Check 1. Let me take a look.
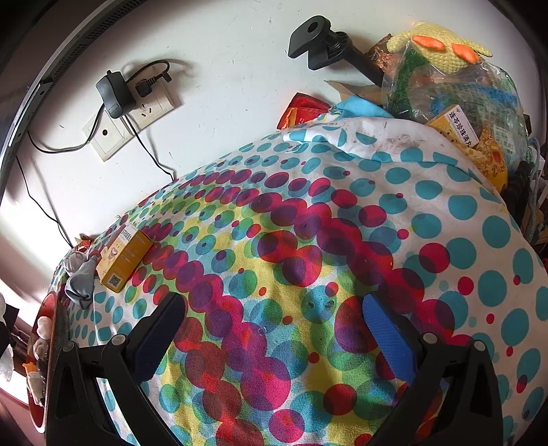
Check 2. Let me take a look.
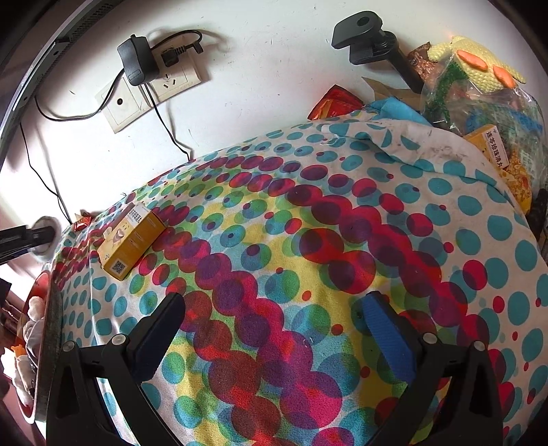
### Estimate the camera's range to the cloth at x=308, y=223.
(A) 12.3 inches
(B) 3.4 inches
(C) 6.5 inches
C

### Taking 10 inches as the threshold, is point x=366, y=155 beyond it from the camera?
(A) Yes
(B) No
B

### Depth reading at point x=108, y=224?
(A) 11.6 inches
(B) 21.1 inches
A

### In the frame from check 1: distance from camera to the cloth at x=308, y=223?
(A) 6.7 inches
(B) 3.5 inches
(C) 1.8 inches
A

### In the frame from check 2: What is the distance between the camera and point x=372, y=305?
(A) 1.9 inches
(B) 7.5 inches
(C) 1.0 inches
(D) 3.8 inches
D

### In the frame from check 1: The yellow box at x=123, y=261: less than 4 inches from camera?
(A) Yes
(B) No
B

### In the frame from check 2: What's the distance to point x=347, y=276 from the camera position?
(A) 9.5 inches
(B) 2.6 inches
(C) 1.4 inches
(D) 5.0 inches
D

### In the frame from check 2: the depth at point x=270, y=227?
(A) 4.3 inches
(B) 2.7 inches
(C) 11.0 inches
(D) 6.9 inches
D

